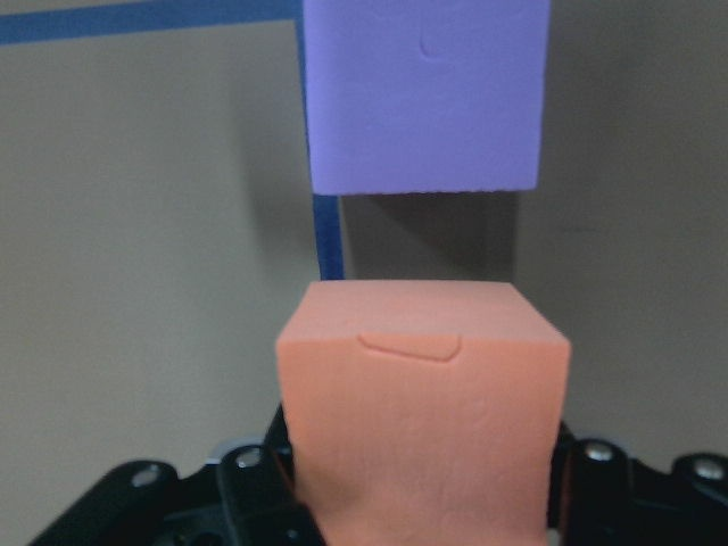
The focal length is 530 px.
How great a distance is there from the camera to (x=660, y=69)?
18.1 centimetres

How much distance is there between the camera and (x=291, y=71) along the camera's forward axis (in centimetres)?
18.7

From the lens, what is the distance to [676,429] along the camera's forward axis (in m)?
0.22

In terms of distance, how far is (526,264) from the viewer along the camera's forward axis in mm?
204

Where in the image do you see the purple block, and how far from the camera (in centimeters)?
(423, 92), 12.2 centimeters

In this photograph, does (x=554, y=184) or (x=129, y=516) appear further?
(x=554, y=184)

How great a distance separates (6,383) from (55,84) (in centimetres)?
13.1

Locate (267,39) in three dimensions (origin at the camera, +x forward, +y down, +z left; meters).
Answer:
(0.184, -0.081, 0.037)

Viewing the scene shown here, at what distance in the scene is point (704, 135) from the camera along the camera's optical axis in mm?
187

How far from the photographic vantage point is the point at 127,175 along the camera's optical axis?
7.92 inches

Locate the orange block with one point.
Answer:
[421,411]

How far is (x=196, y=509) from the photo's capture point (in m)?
0.09

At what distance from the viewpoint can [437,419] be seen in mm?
113

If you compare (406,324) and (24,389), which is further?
(24,389)

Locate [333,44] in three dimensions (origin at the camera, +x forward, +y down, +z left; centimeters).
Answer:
(12.0, -5.1, 0.9)

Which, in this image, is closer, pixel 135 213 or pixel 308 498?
pixel 308 498

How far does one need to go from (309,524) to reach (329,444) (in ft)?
0.11

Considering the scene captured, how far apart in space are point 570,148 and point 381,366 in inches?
4.83

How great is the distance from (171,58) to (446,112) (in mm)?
116
